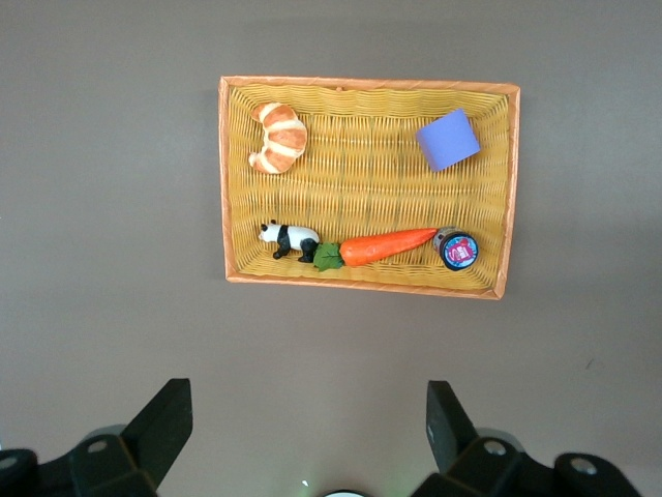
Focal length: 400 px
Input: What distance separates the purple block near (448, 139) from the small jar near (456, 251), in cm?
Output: approximately 14.6 cm
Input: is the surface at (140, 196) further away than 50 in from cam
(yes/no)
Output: no
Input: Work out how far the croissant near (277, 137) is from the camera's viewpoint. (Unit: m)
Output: approximately 0.555 m
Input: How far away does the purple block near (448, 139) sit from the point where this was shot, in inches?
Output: approximately 20.5 in
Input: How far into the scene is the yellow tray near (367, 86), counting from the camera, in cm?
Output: approximately 52.4 cm
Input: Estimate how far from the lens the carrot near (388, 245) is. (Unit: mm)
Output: approximately 589 mm
